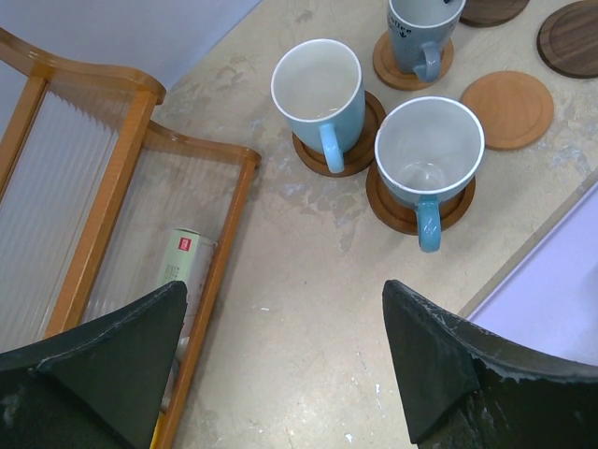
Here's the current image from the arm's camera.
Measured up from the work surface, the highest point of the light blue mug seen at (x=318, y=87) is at 11 centimeters.
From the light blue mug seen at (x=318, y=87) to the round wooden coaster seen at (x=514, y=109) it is 21 centimeters.
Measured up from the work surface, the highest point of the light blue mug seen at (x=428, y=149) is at 11 centimeters.
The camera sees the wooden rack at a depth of 33 centimeters.
